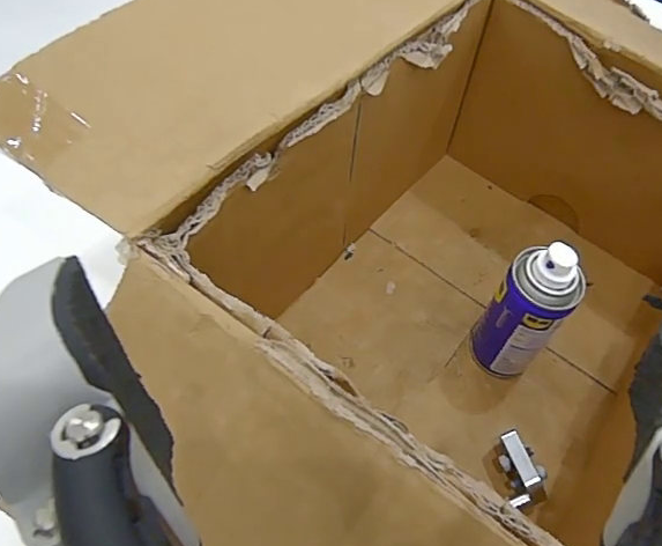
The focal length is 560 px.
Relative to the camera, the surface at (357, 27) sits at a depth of 304 millimetres.
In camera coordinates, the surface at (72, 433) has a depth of 84 millimetres.
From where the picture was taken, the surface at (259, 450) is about 192 millimetres away.
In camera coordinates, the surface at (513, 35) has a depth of 370 millimetres.
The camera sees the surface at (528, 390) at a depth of 365 millimetres.
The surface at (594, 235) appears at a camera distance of 432 millimetres.
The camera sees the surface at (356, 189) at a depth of 361 millimetres.
